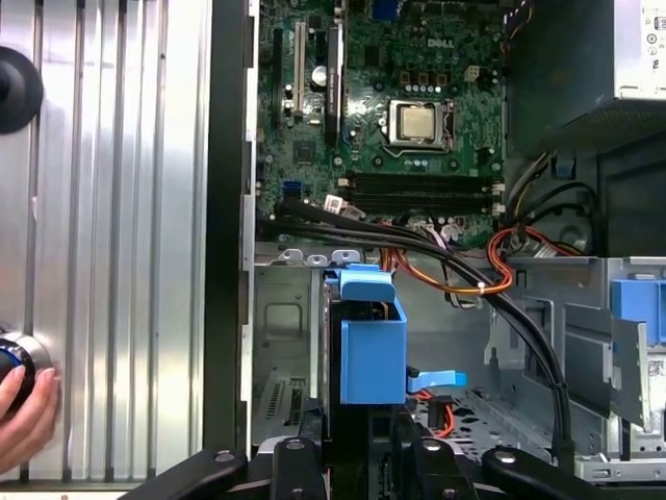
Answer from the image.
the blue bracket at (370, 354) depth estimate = 12 centimetres
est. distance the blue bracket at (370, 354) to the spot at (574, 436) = 25 centimetres
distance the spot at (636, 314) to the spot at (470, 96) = 25 centimetres
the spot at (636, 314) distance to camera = 25 centimetres
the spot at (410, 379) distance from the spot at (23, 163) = 41 centimetres
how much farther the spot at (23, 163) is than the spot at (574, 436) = 11 centimetres
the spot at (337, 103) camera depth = 33 centimetres
